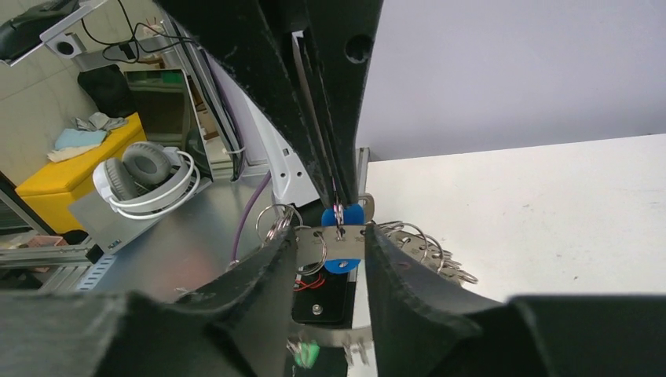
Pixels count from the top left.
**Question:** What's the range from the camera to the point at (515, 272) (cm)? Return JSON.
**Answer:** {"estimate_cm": 42.8}

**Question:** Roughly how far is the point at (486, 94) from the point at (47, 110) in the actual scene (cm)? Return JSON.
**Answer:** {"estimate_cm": 273.9}

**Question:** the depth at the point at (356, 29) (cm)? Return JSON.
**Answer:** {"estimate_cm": 8.3}

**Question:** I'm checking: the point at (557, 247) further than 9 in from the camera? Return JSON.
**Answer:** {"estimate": true}

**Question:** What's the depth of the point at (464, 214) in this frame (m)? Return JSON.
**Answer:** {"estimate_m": 0.524}

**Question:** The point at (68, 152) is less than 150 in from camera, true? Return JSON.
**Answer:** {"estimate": true}

